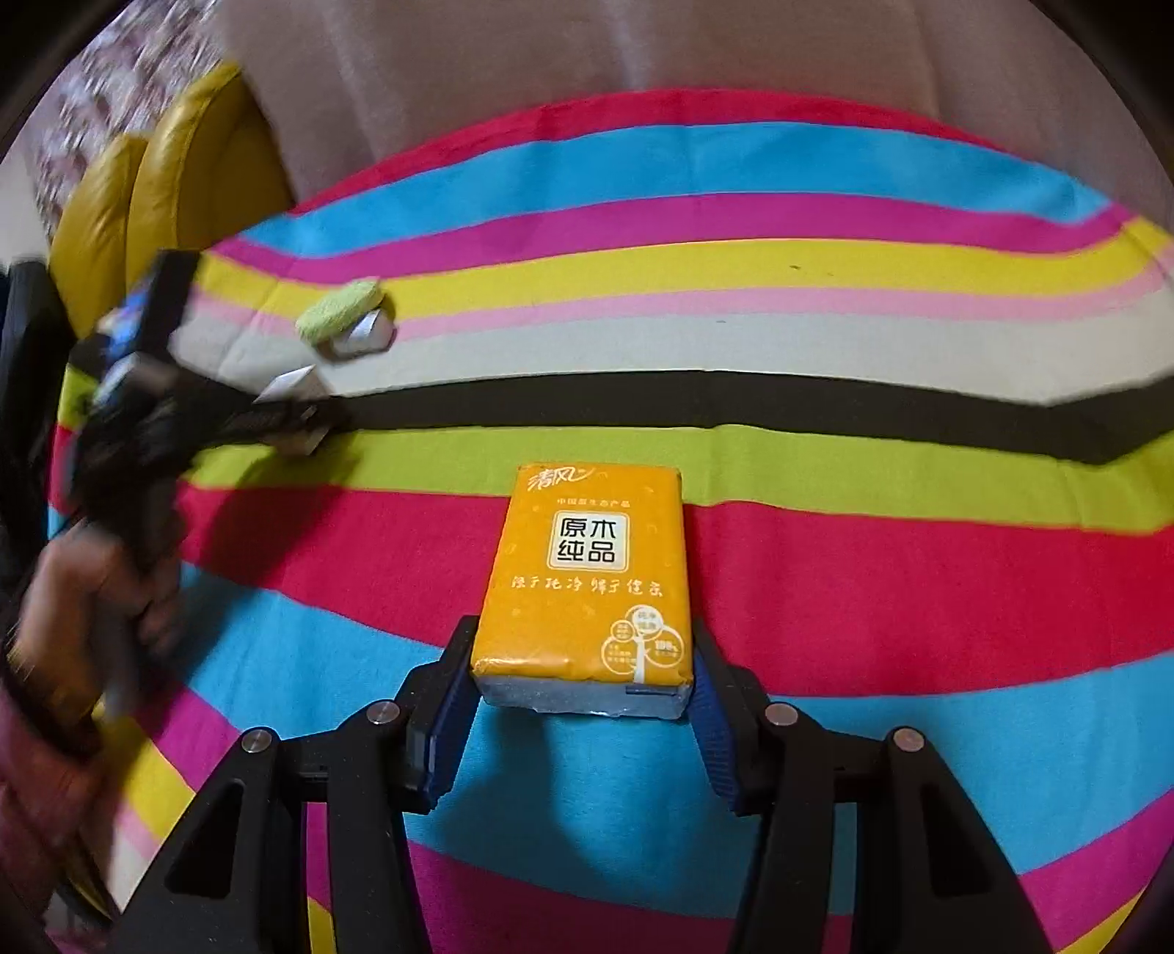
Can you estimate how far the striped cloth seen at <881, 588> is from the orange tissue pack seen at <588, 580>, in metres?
about 0.091 metres

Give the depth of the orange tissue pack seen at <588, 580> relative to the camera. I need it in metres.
about 0.107 metres

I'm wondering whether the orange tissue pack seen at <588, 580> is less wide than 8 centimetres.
yes

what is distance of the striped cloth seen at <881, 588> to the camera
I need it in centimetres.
about 11.5 centimetres

